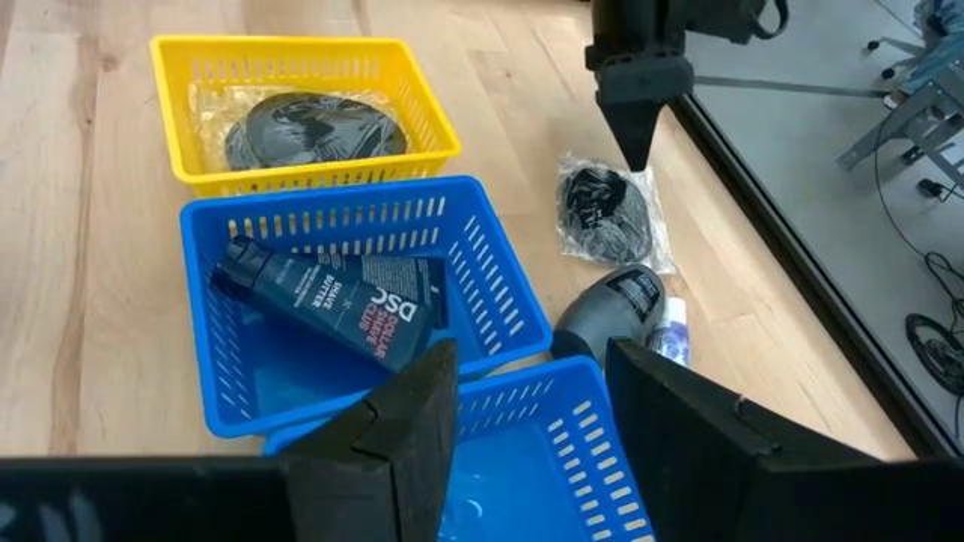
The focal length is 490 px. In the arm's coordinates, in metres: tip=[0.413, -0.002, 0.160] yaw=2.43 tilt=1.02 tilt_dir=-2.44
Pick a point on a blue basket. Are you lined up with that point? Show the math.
Blue basket: pixel (282, 377)
Spot straight below the gripper: (423, 508)
Error right in the image ≈ -0.077 m
Error up in the image ≈ 0.055 m
Image right, in the arm's axes = (cos(yaw), sin(yaw)) = (cos(2.43), sin(2.43)) = (-0.757, 0.653)
Image up, in the arm's axes = (-sin(yaw), cos(yaw)) = (-0.653, -0.757)
Move = error right × image right + error up × image up = -0.077 × (-0.757, 0.653) + 0.055 × (-0.653, -0.757) = (0.022, -0.092) m
Goal = tip + move = (0.413, -0.002) + (0.022, -0.092) = (0.435, -0.094) m
Length of the move = √(0.022² + (-0.092)²) = 0.095 m
Lined up (within 0.02 m)? 0.095 ≥ 0.02, so no
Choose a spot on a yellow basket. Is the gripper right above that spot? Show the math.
Yellow basket: pixel (336, 65)
Spot straight below the gripper: (423, 508)
Error right in the image ≈ -0.087 m
Error up in the image ≈ 0.262 m
Image right, in the arm's axes = (cos(yaw), sin(yaw)) = (cos(2.43), sin(2.43)) = (-0.757, 0.653)
Image up, in the arm's axes = (-sin(yaw), cos(yaw)) = (-0.653, -0.757)
Move = error right × image right + error up × image up = -0.087 × (-0.757, 0.653) + 0.262 × (-0.653, -0.757) = (-0.105, -0.255) m
Goal = tip + move = (0.413, -0.002) + (-0.105, -0.255) = (0.308, -0.257) m
Length of the move = √((-0.105)² + (-0.255)²) = 0.276 m
Lined up (within 0.02 m)? 0.276 ≥ 0.02, so no
